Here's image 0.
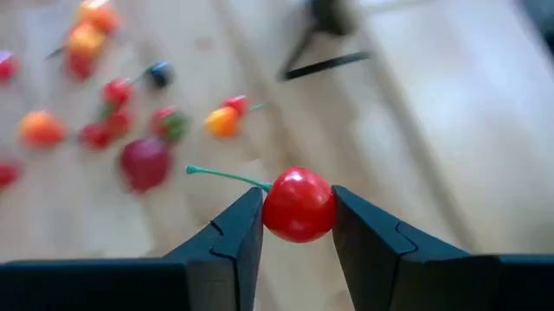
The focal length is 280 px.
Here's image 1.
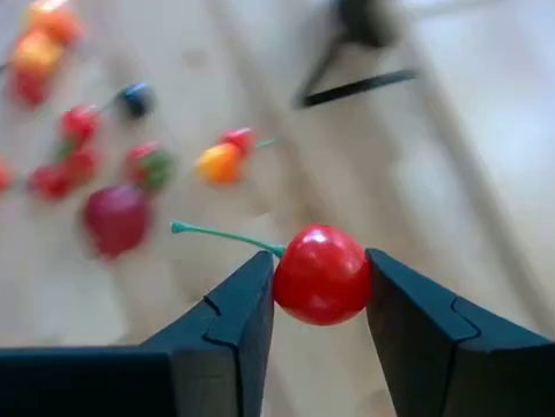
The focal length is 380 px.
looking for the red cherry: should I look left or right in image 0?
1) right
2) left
2
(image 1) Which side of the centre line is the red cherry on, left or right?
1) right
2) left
2
